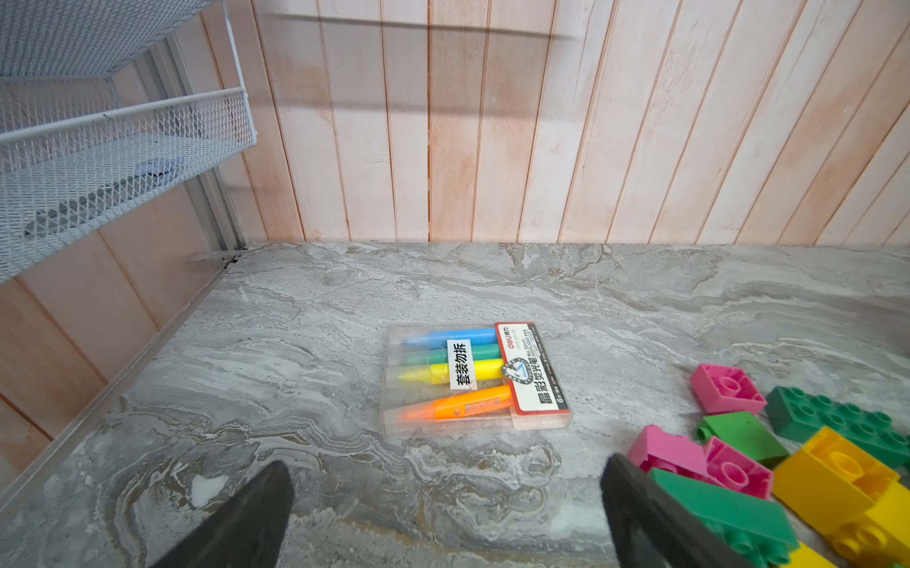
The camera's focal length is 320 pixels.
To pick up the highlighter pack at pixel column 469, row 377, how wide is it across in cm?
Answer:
8.9cm
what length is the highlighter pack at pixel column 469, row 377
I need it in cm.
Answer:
13.4cm
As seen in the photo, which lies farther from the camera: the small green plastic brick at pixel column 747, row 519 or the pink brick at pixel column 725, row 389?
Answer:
The pink brick
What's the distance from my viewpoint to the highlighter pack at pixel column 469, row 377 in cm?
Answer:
24.6cm
